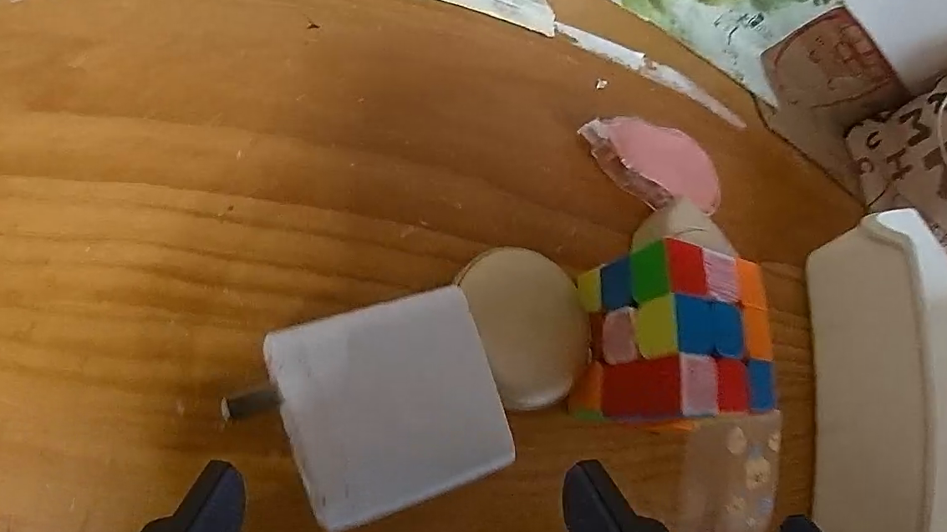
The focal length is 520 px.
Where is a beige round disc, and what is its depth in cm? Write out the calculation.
Pixel: (526, 324)
Edge pixels: (501, 247), (561, 400)
Size in pixels = sqrt((561 - 501)**2 + (400 - 247)**2) = 164 px
Physical size ~ 5.3 cm
Distance from the camera = focal length * physical size / size in pixels = 520 * 5.3 / 164 = 16.8 cm
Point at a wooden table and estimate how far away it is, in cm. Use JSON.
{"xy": [21, 276], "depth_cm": 13.2}
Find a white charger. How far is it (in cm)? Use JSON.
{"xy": [388, 406], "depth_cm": 12.7}
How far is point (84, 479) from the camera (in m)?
0.127
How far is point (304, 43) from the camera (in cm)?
17.7
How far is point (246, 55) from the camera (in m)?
0.169
